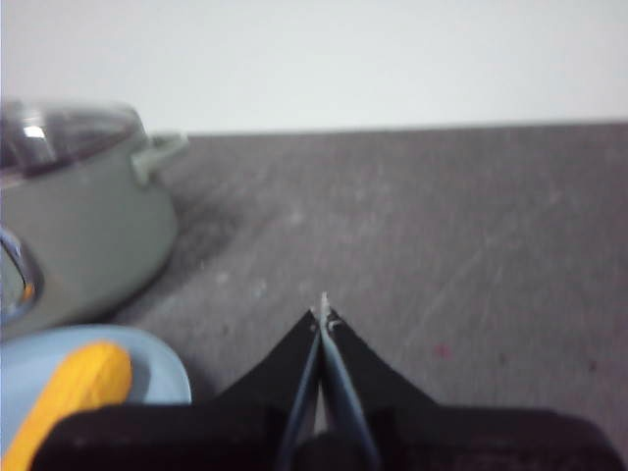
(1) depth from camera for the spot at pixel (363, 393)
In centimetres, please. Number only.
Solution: 8.3
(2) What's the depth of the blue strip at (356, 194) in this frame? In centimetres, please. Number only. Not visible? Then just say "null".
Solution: null
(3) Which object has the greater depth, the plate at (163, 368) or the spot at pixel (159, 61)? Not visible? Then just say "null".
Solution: spot at pixel (159, 61)
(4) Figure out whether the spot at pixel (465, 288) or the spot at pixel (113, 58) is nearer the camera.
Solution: spot at pixel (465, 288)
